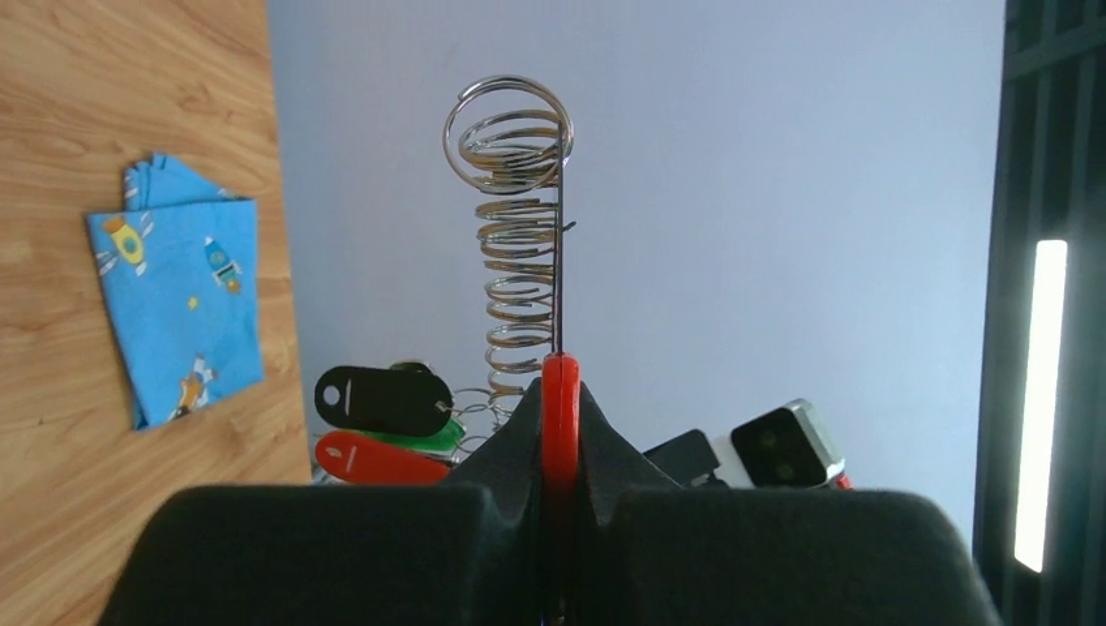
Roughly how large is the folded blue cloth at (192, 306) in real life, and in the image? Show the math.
Actual size ≈ 20.9 cm
Edge pixels: (158, 154), (214, 404)
Size in the image = sqrt((214 - 158)^2 + (404 - 154)^2) = 256 px
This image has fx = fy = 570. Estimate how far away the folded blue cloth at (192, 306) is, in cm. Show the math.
Depth = focal length * actual size / size in the image = 570 * 20.9 / 256 = 46.5 cm
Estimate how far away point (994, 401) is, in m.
2.209
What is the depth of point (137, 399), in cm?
40.9
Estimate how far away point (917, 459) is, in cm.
80.4
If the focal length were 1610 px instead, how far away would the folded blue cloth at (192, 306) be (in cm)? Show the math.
Depth = focal length * actual size / size in the image = 1610 * 20.9 / 256 = 131.4 cm
